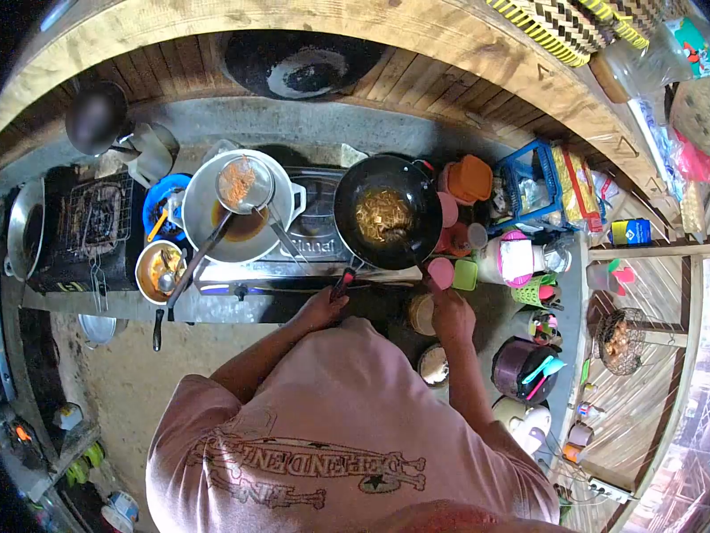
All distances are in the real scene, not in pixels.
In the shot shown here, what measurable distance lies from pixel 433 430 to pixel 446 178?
84.9 cm

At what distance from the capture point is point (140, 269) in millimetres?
659

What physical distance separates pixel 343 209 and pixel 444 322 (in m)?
0.363

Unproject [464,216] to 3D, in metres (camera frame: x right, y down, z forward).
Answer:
(0.426, -0.201, 0.999)

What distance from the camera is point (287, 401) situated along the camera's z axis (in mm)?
279

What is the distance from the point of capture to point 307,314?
1.873ft

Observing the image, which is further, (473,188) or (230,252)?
(473,188)

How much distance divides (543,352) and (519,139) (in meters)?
0.827

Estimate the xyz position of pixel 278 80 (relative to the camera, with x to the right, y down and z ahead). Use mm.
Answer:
(-138, -320, 376)

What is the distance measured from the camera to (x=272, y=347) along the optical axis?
0.501 metres

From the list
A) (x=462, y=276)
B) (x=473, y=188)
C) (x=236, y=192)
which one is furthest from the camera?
(x=462, y=276)

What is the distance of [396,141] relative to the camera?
0.855 m

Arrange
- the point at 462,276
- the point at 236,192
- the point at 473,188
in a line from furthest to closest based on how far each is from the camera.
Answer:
the point at 462,276 > the point at 473,188 > the point at 236,192

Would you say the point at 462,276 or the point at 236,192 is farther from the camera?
the point at 462,276

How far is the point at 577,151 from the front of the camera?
60.9cm

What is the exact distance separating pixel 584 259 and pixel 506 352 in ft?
1.753

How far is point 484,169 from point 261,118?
749mm

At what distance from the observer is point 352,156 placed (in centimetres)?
88.3

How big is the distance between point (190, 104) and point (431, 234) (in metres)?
0.777

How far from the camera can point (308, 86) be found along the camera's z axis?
41.5 cm

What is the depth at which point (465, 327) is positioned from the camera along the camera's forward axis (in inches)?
20.13

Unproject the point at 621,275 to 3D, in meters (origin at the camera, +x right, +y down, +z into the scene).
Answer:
(1.052, 0.023, 0.687)
